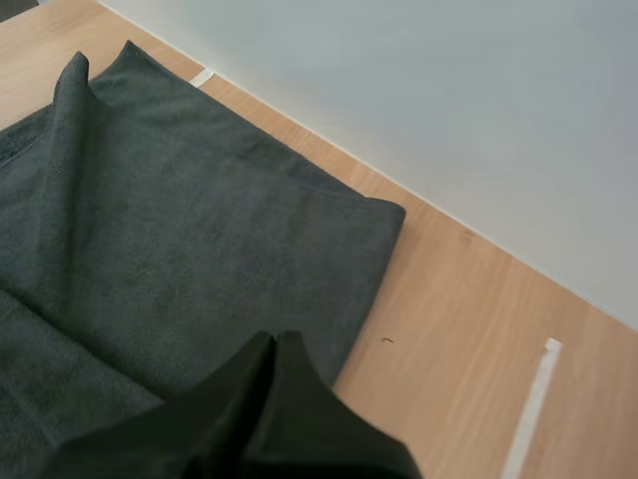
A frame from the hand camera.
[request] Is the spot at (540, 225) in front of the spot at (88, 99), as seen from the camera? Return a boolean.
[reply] True
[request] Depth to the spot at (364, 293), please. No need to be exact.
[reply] 365 millimetres.
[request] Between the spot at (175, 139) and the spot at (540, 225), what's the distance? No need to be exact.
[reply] 372 millimetres.
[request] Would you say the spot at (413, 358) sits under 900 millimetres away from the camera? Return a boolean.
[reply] True
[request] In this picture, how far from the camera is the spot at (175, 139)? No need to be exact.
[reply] 411 millimetres.
